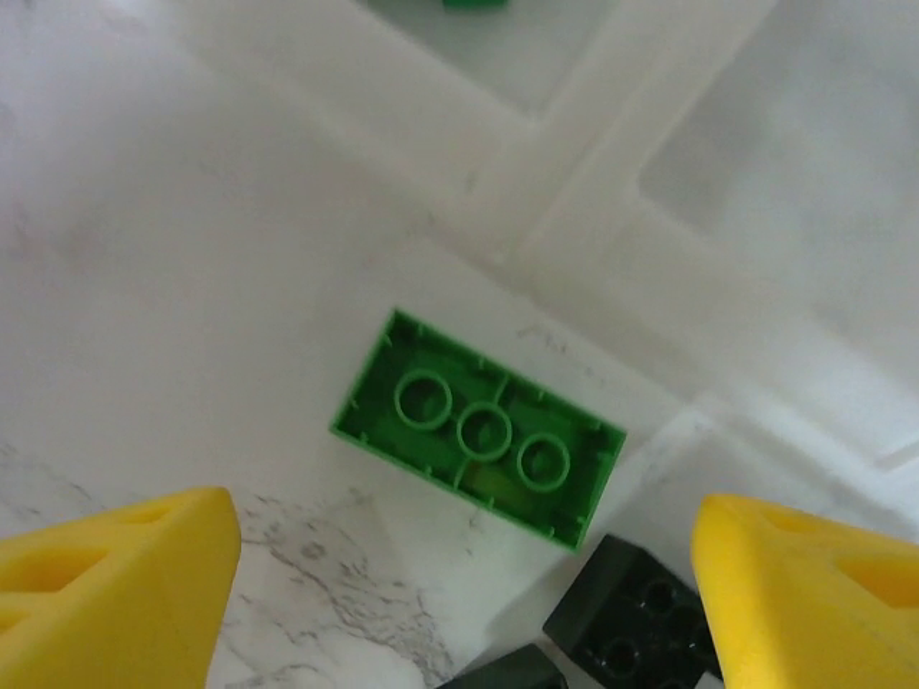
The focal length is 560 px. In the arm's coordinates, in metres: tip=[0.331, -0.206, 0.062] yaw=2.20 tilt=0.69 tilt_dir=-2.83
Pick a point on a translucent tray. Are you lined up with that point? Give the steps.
Translucent tray: pixel (575, 185)
Going straight down, the gripper lands at: (423, 489)
Offset right in the image ≈ 0.025 m
Offset up in the image ≈ 0.063 m
Image right, in the arm's axes = (cos(yaw), sin(yaw)) = (cos(2.20), sin(2.20)) = (-0.589, 0.808)
Image up, in the arm's axes = (-sin(yaw), cos(yaw)) = (-0.808, -0.589)
Move = offset right · image right + offset up · image up = 0.025 · (-0.589, 0.808) + 0.063 · (-0.808, -0.589) = (-0.066, -0.017) m
New position = tip + move = (0.331, -0.206) + (-0.066, -0.017) = (0.265, -0.223) m
Distance to move = √((-0.066)² + (-0.017)²) = 0.068 m
Lined up (within 0.02 m)? 0.068 ≥ 0.02, so no
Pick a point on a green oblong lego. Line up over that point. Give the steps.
Green oblong lego: pixel (481, 428)
Going straight down, the gripper lands at: (423, 489)
Offset right in the image ≈ 0.014 m
Offset up in the image ≈ 0.014 m
Image right, in the arm's axes = (cos(yaw), sin(yaw)) = (cos(2.20), sin(2.20)) = (-0.589, 0.808)
Image up, in the arm's axes = (-sin(yaw), cos(yaw)) = (-0.808, -0.589)
Move = offset right · image right + offset up · image up = 0.014 · (-0.589, 0.808) + 0.014 · (-0.808, -0.589) = (-0.020, 0.003) m
New position = tip + move = (0.331, -0.206) + (-0.020, 0.003) = (0.311, -0.203) m
Distance to move = √((-0.020)² + 0.003²) = 0.02022 m
Lined up to begin with (within 0.02 m)? 0.02022 ≥ 0.02, so no
